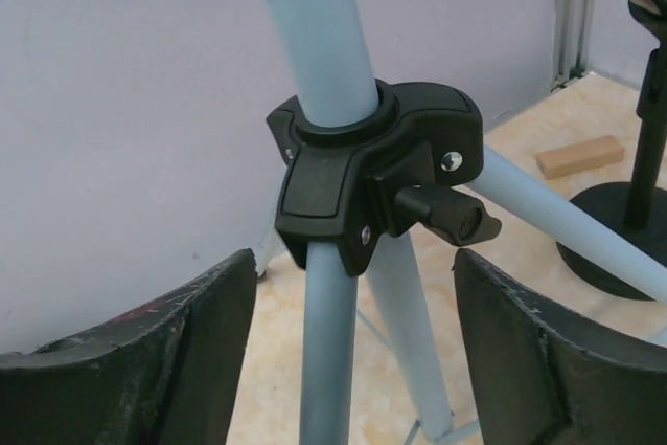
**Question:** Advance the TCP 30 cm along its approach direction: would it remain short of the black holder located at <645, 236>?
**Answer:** Nope.

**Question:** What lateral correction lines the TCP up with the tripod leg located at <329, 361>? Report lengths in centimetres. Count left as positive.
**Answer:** 0.5

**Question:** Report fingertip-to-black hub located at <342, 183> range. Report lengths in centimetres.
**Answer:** 5.4

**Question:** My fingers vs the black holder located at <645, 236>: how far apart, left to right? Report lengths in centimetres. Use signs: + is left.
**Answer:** -22.0

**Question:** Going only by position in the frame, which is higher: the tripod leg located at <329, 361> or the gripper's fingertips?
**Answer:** The gripper's fingertips.

